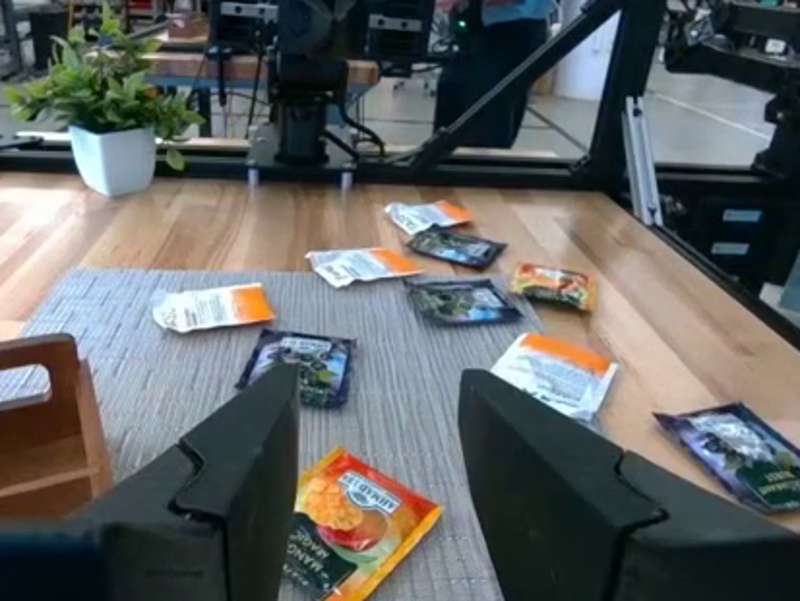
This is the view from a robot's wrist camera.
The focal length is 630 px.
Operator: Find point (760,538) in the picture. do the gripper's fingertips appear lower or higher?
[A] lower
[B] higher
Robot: B
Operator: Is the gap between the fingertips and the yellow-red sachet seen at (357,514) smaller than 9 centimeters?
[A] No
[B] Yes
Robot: A
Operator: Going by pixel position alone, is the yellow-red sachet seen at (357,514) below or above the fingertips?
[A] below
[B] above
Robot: A
